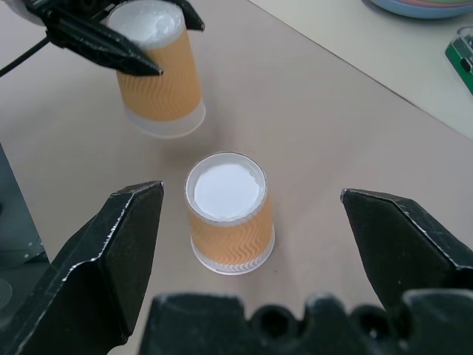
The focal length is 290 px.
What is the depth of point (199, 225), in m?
0.19
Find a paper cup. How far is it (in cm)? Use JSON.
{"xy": [229, 203], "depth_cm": 18.4}
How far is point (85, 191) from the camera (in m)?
0.28
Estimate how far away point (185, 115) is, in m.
0.25
